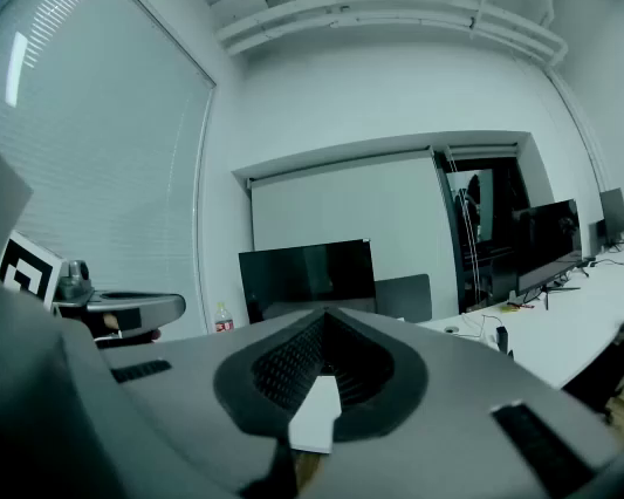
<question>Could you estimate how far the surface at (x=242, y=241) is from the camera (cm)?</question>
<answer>About 125.2 cm from the camera.</answer>
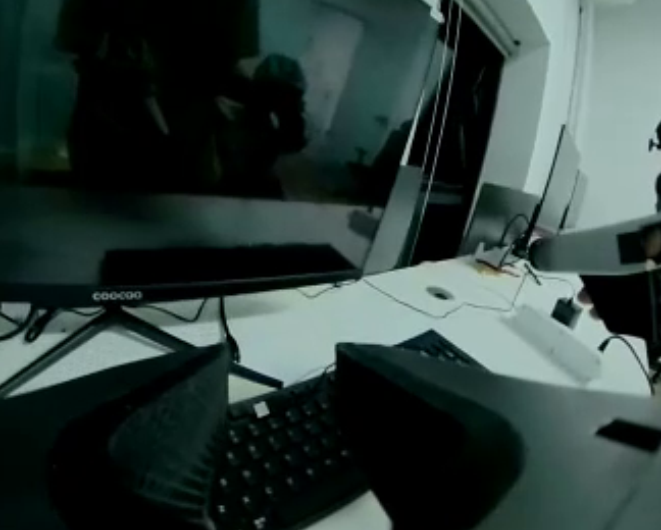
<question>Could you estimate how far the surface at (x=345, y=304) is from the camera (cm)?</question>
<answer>About 57.9 cm from the camera.</answer>
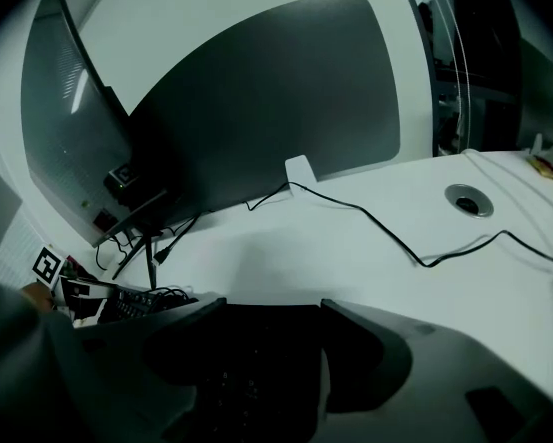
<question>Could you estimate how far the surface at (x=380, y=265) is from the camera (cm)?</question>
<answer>About 11.7 cm from the camera.</answer>
